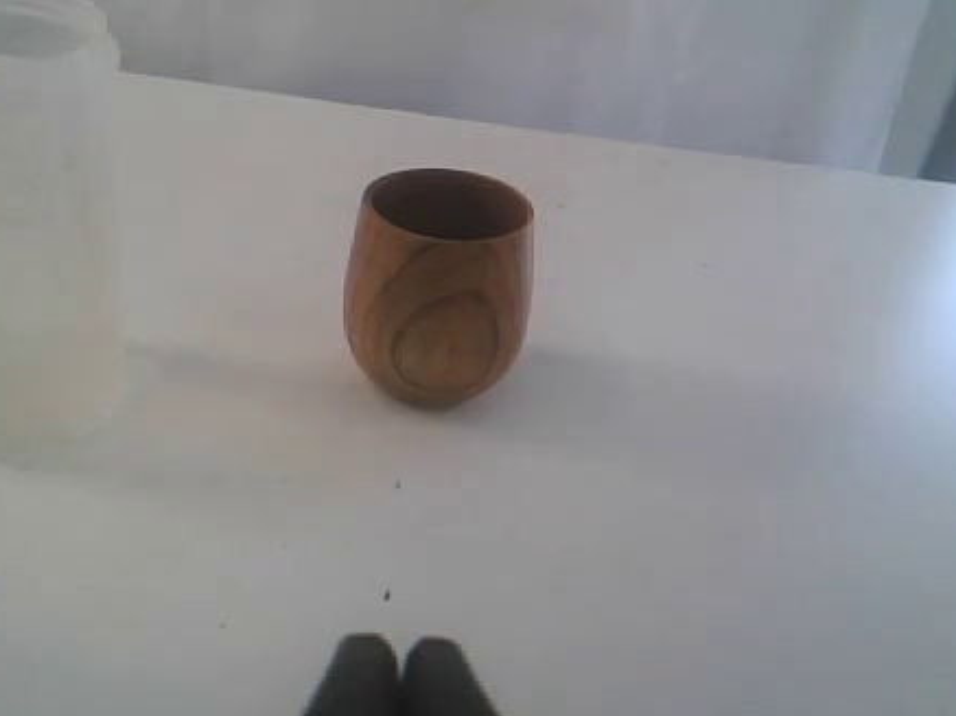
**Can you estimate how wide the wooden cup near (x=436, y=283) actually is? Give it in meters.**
0.071 meters

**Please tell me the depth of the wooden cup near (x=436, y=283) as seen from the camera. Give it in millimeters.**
388 millimeters

